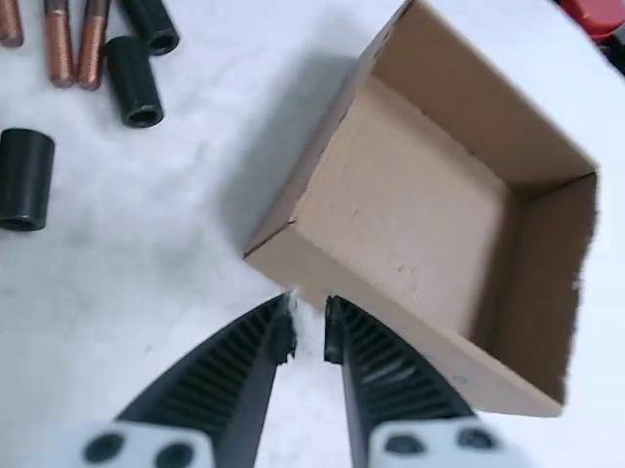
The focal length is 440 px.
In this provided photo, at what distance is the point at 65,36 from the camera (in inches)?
7.14

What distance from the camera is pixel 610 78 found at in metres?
0.473

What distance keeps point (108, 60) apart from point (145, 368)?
0.131 m

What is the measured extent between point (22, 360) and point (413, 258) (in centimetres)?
18.8

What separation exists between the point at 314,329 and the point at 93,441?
14.4 cm

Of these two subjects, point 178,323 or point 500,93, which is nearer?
point 178,323

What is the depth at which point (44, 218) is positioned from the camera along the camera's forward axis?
161mm

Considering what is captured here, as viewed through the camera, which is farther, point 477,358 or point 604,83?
point 604,83

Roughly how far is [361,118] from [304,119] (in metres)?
0.042

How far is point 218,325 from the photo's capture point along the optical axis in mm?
189

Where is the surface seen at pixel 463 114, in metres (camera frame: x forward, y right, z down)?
(0.274, 0.089, -0.075)

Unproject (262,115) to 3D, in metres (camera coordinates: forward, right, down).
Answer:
(0.224, -0.030, -0.060)

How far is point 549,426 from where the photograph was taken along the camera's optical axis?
31.3 centimetres

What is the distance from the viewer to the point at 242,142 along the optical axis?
0.705ft

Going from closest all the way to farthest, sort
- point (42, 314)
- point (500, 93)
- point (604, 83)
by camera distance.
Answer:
1. point (42, 314)
2. point (500, 93)
3. point (604, 83)

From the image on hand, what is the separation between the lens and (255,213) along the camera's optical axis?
0.684 ft

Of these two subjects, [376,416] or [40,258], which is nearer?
[376,416]

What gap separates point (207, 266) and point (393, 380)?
120 millimetres

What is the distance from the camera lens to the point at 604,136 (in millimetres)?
441

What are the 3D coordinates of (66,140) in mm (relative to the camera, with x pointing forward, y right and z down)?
(180, -103, -38)

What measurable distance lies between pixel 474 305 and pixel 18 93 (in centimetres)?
25.3

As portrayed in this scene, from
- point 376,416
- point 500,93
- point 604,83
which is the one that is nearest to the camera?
point 376,416

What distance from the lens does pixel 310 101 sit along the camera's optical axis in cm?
23.9
